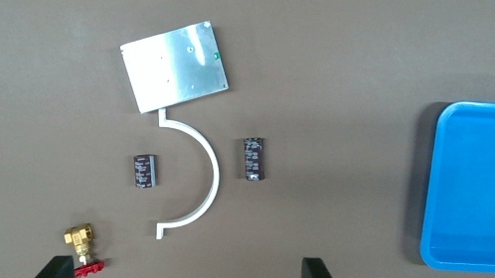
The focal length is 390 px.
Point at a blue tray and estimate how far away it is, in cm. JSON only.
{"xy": [447, 189], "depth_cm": 60.8}
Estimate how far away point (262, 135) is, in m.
0.593
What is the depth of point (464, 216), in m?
0.615
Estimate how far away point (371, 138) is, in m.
0.598
